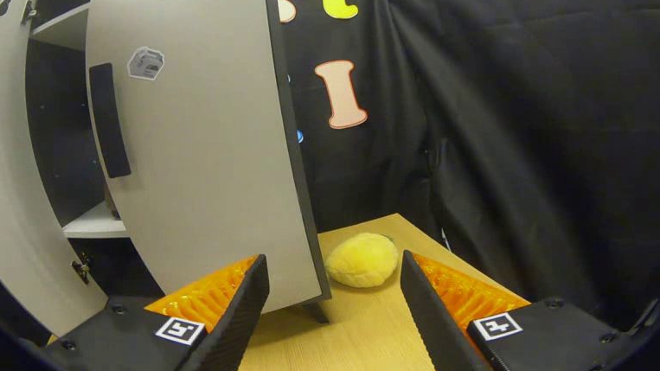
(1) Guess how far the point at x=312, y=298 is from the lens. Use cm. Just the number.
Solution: 46
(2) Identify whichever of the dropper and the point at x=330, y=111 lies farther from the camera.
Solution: not visible
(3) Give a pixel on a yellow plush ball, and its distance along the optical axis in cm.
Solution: x=363, y=259, 63 cm
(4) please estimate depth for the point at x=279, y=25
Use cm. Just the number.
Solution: 30
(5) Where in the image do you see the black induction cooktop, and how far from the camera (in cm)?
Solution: not visible
